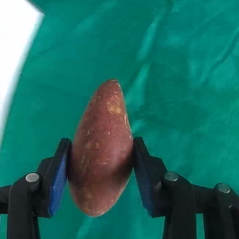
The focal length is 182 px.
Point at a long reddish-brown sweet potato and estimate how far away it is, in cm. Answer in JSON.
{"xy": [102, 153], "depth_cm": 9.3}
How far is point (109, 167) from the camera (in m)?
0.092
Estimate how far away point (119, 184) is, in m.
0.094
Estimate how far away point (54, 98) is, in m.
0.204
